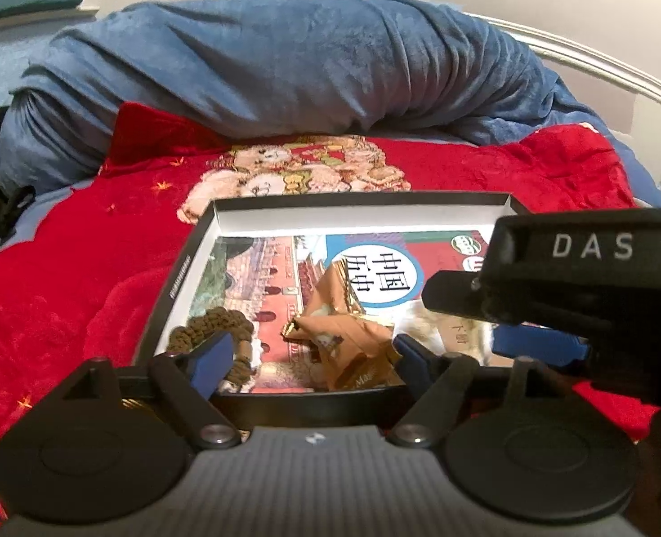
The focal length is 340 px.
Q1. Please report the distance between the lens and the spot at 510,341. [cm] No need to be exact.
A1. The distance between the lens and the spot at 510,341 is 16 centimeters.

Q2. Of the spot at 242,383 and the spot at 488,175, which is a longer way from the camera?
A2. Of the two, the spot at 242,383 and the spot at 488,175, the farther is the spot at 488,175.

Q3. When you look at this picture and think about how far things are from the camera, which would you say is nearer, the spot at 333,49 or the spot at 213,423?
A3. In the depth comparison of the spot at 333,49 and the spot at 213,423, the closer one is the spot at 213,423.

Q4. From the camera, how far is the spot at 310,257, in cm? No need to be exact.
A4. From the viewpoint of this photo, the spot at 310,257 is 29 centimeters away.

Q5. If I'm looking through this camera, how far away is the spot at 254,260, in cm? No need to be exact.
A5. From the lens, the spot at 254,260 is about 29 centimeters away.

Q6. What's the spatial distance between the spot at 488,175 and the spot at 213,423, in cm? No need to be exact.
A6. As the crow flies, the spot at 488,175 to the spot at 213,423 is 53 centimeters.

